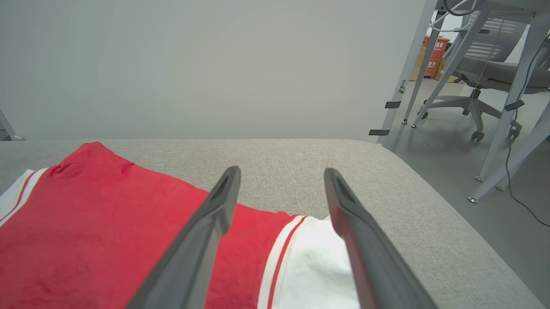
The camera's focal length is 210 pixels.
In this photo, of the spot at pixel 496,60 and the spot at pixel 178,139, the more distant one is the spot at pixel 496,60.
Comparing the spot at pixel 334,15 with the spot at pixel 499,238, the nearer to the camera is the spot at pixel 334,15.
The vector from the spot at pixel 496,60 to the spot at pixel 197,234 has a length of 1.994 metres.
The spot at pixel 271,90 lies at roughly 0.580 metres from the camera.
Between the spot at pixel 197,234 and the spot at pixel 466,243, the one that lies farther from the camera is the spot at pixel 466,243.
